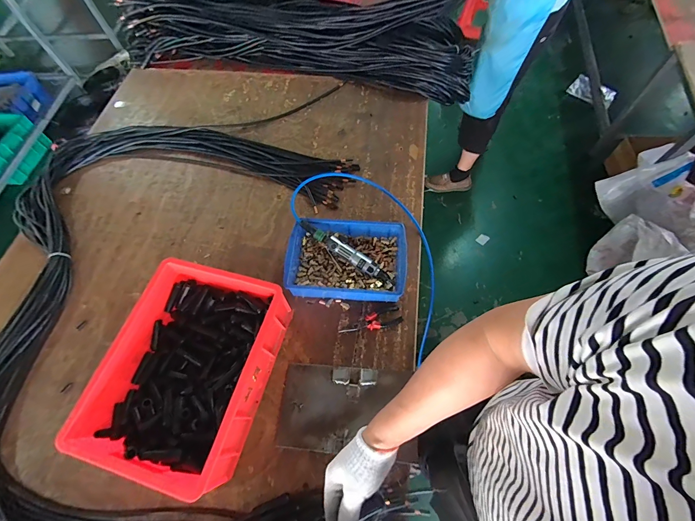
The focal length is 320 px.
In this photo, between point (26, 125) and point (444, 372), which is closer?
point (444, 372)

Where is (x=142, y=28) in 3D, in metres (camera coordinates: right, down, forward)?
(-0.816, -0.920, 1.270)

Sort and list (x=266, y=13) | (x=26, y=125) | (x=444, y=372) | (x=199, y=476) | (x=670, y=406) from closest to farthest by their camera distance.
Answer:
1. (x=670, y=406)
2. (x=444, y=372)
3. (x=199, y=476)
4. (x=266, y=13)
5. (x=26, y=125)

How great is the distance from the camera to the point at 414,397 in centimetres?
44.9

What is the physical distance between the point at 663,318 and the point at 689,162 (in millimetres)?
1785

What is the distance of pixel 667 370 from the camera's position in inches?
6.57

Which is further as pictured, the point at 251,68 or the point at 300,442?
the point at 251,68

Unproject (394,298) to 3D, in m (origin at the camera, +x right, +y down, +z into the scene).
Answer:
(0.116, 0.094, 0.778)

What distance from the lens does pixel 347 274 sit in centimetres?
84.2

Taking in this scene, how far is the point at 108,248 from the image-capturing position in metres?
0.914

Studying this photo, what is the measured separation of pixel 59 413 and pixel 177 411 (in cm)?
32.3

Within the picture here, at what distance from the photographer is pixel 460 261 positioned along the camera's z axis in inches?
67.23

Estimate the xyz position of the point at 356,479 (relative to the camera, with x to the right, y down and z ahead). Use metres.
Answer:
(0.013, 0.306, 0.446)

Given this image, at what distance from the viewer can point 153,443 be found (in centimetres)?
62.0

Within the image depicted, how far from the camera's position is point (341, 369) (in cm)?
73.8

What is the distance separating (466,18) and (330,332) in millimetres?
2447

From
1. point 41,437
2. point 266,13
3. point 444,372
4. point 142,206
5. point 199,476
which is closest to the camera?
point 444,372

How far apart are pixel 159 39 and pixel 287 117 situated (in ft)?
2.197

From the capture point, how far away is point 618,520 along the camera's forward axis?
18.8 cm

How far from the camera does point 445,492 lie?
25.18 inches

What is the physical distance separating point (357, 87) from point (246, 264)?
2.603 ft

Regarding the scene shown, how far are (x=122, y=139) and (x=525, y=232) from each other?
1.912m

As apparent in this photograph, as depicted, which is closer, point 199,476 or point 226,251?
point 199,476
